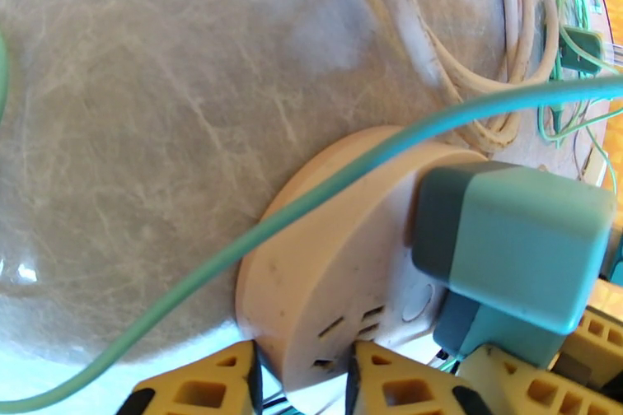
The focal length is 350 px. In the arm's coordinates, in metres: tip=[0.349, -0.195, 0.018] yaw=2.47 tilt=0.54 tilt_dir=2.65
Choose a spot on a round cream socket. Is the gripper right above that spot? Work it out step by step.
Round cream socket: at (326, 285)
Where the gripper would land: (306, 348)
Error right in the picture ~ -0.001 m
Error up in the picture ~ 0.030 m
Picture right, in the arm's axes = (cos(yaw), sin(yaw)) = (cos(2.47), sin(2.47)) = (-0.783, 0.622)
Picture up, in the arm's axes = (-sin(yaw), cos(yaw)) = (-0.622, -0.783)
Move = error right * picture right + error up * picture up = -0.001 * (-0.783, 0.622) + 0.030 * (-0.622, -0.783) = (-0.018, -0.024) m
Target = tip + move = (0.349, -0.195) + (-0.018, -0.024) = (0.331, -0.219) m
Length of the move = sqrt((-0.018)**2 + (-0.024)**2) = 0.030 m
Lined up (within 0.02 m)? 0.030 >= 0.02, so no
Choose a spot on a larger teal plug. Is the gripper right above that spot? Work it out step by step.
Larger teal plug: at (516, 244)
Where the gripper would land: (306, 348)
Error right in the picture ~ 0.024 m
Error up in the picture ~ 0.045 m
Picture right, in the arm's axes = (cos(yaw), sin(yaw)) = (cos(2.47), sin(2.47)) = (-0.783, 0.622)
Picture up, in the arm's axes = (-sin(yaw), cos(yaw)) = (-0.622, -0.783)
Move = error right * picture right + error up * picture up = 0.024 * (-0.783, 0.622) + 0.045 * (-0.622, -0.783) = (-0.047, -0.020) m
Target = tip + move = (0.349, -0.195) + (-0.047, -0.020) = (0.302, -0.215) m
Length of the move = sqrt((-0.047)**2 + (-0.020)**2) = 0.051 m
Lined up (within 0.02 m)? 0.051 >= 0.02, so no
